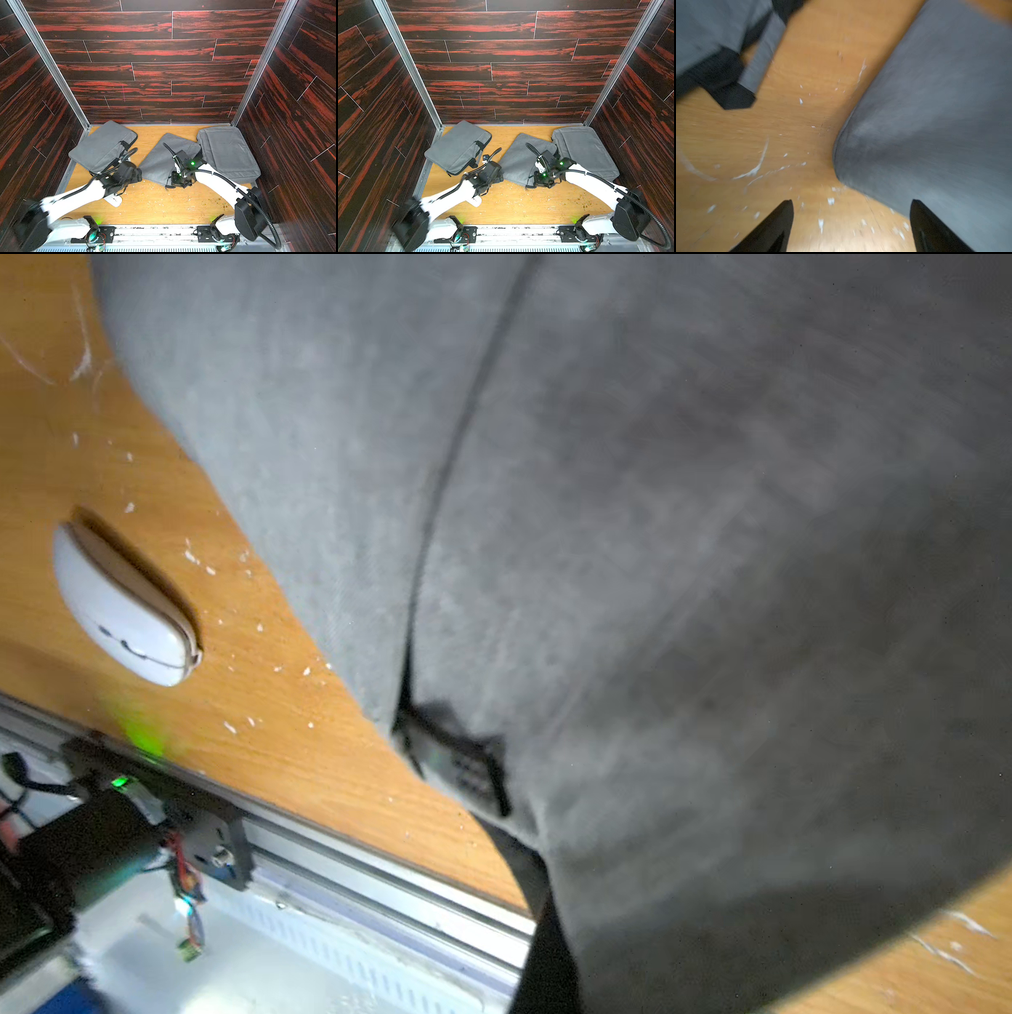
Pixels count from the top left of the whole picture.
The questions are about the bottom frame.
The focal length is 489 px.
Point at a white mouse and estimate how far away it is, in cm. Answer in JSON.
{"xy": [126, 603], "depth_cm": 27.6}
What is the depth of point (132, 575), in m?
0.286
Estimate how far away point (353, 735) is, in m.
0.275
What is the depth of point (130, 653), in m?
0.292
